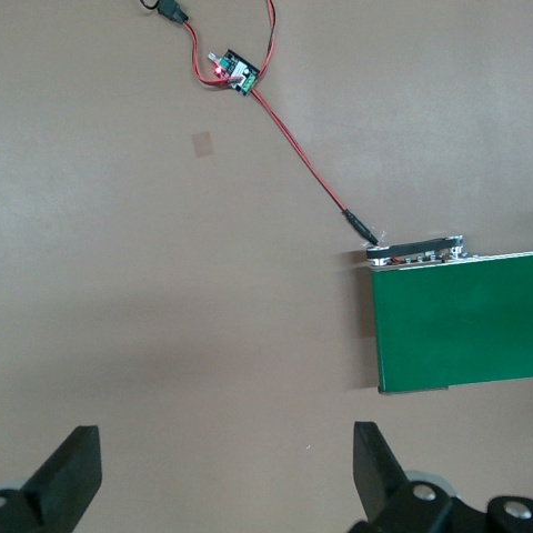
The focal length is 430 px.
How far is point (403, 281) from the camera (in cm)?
49.8
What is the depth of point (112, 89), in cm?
54.5
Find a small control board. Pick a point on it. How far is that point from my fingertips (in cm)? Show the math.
Where the fingertips would meet: at (229, 434), depth ~ 16.4 cm
Small control board: at (232, 66), depth ~ 52.7 cm
Forward = object depth - fingertip depth = 52.7 - 16.4 = 36.3 cm
Right of the fingertips ~ -1.9 cm
Down from the fingertips ~ -31.5 cm
Straight-line distance = sqrt(forward**2 + right**2 + down**2) = sqrt(36.3**2 + (-1.9)**2 + (-31.5)**2) = 48.1 cm
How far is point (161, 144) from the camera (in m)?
0.553
